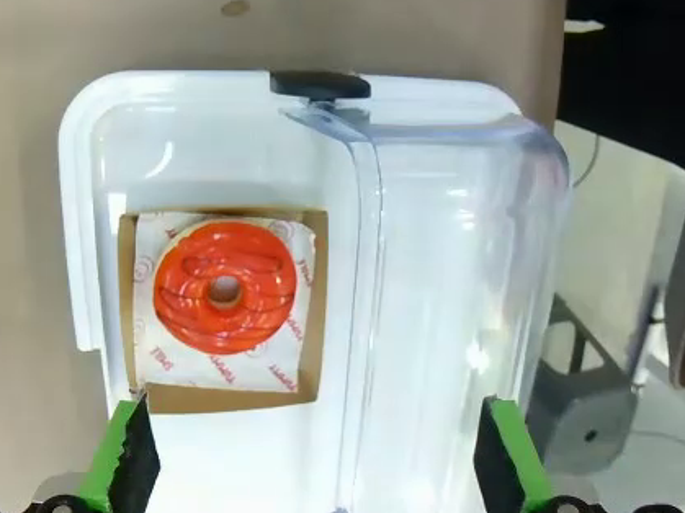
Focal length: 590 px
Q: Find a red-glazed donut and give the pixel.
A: 226,288
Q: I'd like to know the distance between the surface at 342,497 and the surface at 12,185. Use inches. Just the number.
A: 14.3
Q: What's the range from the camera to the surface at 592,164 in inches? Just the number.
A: 59.6
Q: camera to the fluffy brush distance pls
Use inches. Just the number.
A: not in view
